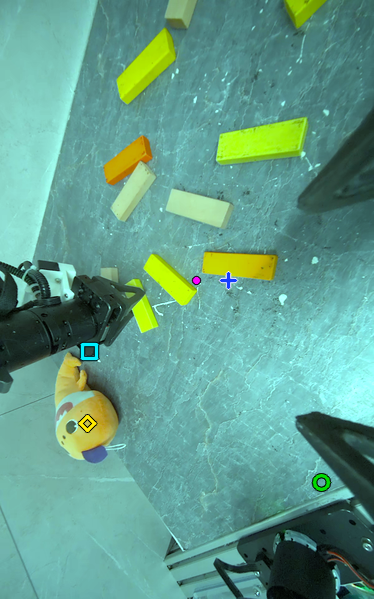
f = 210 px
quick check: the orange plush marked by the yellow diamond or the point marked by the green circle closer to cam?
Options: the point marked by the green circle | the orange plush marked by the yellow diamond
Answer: the point marked by the green circle
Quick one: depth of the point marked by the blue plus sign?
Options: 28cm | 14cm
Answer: 28cm
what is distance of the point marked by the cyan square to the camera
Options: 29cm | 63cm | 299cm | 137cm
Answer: 29cm
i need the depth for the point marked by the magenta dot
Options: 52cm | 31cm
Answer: 31cm
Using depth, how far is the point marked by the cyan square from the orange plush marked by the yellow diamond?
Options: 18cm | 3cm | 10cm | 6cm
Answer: 18cm
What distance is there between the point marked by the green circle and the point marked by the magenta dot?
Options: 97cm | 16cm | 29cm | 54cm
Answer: 29cm
